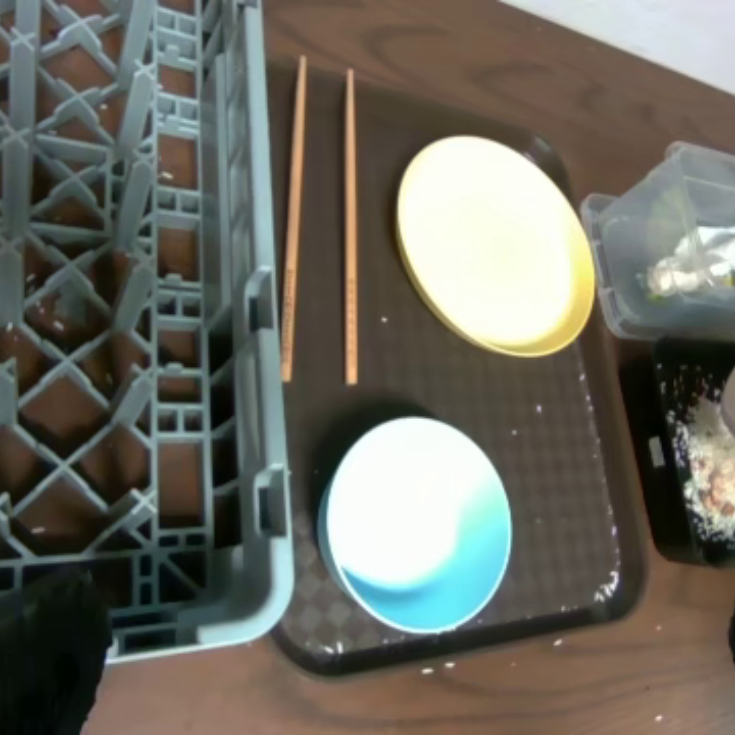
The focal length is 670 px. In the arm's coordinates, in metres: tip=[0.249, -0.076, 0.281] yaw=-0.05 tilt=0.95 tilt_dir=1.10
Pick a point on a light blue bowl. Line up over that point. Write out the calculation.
Light blue bowl: pixel (413, 507)
Spot straight below the gripper: (146, 620)
Offset right in the picture ~ 0.163 m
Offset up in the picture ~ 0.071 m
Picture right, in the arm's axes = (cos(yaw), sin(yaw)) = (cos(-0.05), sin(-0.05)) = (0.999, -0.050)
Picture up, in the arm's axes = (-sin(yaw), cos(yaw)) = (0.050, 0.999)
Move = offset right * picture right + offset up * picture up = 0.163 * (0.999, -0.050) + 0.071 * (0.050, 0.999) = (0.166, 0.063) m
Goal = tip + move = (0.249, -0.076) + (0.166, 0.063) = (0.415, -0.013) m
Length of the move = sqrt(0.166**2 + 0.063**2) = 0.178 m
Lined up already (within 0.02 m)? 0.178 >= 0.02, so no
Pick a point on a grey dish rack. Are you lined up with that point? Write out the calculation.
Grey dish rack: pixel (50, 276)
Spot straight below the gripper: (146, 620)
Offset right in the picture ~ -0.064 m
Offset up in the picture ~ 0.172 m
Picture right, in the arm's axes = (cos(yaw), sin(yaw)) = (cos(-0.05), sin(-0.05)) = (0.999, -0.050)
Picture up, in the arm's axes = (-sin(yaw), cos(yaw)) = (0.050, 0.999)
Move = offset right * picture right + offset up * picture up = -0.064 * (0.999, -0.050) + 0.172 * (0.050, 0.999) = (-0.055, 0.175) m
Goal = tip + move = (0.249, -0.076) + (-0.055, 0.175) = (0.194, 0.099) m
Length of the move = sqrt((-0.055)**2 + 0.175**2) = 0.183 m
Lined up (within 0.02 m)? 0.183 >= 0.02, so no
